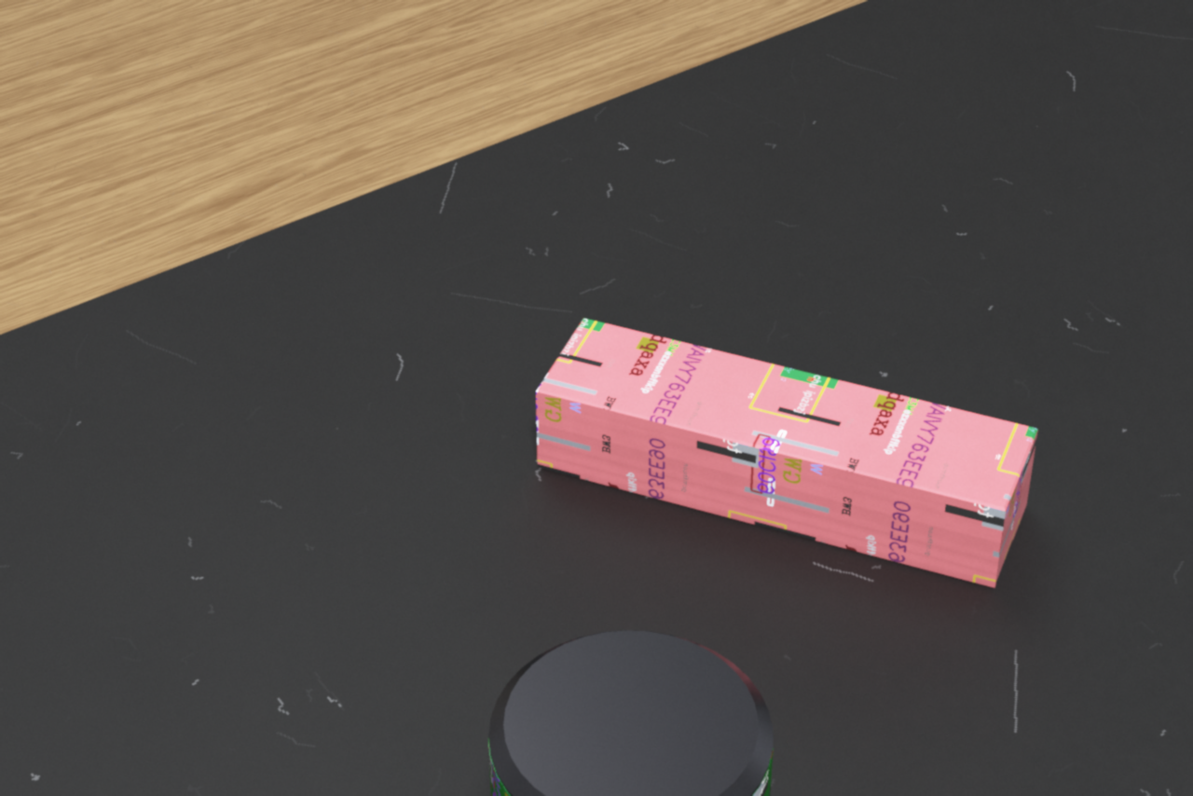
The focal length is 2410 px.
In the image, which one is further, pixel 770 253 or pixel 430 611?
pixel 770 253

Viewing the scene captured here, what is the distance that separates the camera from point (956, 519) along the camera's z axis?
804mm

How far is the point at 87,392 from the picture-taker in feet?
2.947

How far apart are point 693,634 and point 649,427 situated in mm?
76

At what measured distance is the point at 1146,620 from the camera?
80.6cm

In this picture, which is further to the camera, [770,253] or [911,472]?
[770,253]

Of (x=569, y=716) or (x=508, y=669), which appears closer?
(x=569, y=716)

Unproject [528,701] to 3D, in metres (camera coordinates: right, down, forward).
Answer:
(-0.018, 0.079, 0.630)

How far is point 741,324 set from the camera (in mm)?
928

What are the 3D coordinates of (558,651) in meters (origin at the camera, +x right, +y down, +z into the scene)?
(-0.010, 0.068, 0.643)

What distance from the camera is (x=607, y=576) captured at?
0.823 meters

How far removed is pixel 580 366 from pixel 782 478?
84mm

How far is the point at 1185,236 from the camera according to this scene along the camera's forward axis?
971 mm

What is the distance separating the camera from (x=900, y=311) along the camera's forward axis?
3.065ft

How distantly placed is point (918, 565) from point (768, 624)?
2.32 inches

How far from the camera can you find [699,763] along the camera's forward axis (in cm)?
61.3

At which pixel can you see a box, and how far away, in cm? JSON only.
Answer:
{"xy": [787, 450], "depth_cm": 81.6}

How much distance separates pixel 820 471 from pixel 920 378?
10.5 cm
